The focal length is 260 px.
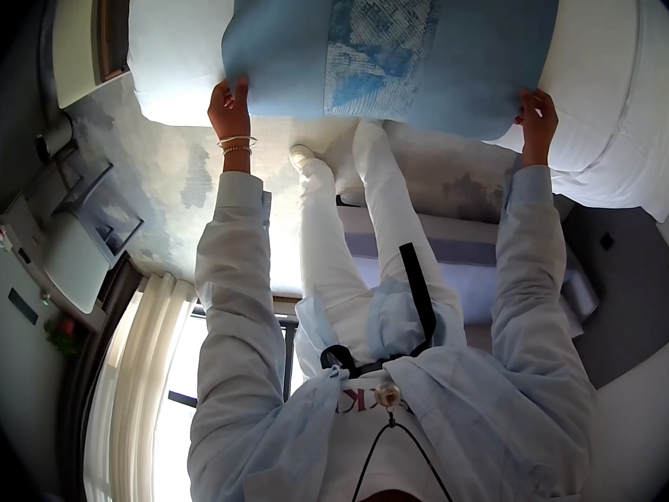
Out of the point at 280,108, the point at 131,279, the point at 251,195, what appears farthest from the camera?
the point at 131,279

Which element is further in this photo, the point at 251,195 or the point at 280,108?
the point at 280,108

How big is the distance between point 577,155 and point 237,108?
693mm

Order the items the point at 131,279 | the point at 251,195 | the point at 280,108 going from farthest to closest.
the point at 131,279 > the point at 280,108 > the point at 251,195

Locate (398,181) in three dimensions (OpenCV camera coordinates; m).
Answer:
(0.183, -0.201, 0.704)

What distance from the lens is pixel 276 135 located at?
3.334ft

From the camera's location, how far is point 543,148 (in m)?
0.263

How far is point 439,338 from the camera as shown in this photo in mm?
400

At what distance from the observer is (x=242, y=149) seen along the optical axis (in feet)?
1.070

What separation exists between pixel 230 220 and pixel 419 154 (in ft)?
3.198

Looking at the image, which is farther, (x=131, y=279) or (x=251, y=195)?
(x=131, y=279)

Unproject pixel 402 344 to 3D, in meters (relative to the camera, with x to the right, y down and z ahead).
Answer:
(0.112, 0.158, 0.400)

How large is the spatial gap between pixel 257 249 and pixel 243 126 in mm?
177

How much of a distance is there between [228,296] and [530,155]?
18.14 inches

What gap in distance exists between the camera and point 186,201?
1.274 meters

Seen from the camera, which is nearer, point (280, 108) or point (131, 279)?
point (280, 108)

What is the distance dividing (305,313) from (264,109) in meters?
0.418

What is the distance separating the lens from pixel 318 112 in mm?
392

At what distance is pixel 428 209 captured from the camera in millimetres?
1281

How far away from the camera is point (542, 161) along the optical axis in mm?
264

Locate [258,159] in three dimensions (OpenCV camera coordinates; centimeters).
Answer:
(-37.6, -44.4, 116.1)

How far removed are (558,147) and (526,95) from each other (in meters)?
0.206

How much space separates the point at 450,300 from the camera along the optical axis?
0.462 m
